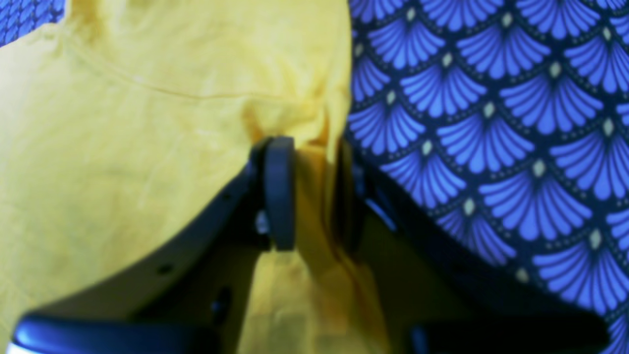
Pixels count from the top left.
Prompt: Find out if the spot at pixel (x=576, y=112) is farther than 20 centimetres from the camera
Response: no

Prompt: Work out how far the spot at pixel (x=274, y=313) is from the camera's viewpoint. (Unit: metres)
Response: Roughly 0.105 metres.

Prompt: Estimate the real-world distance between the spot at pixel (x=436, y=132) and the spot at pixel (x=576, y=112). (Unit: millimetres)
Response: 48 millimetres or so.

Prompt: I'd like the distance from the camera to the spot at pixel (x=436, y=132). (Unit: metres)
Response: It's roughly 0.112 metres from the lens.

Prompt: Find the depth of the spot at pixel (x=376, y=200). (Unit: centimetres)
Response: Somewhere near 8.1 centimetres.

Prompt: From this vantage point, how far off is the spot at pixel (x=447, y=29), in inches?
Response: Approximately 4.6 inches.

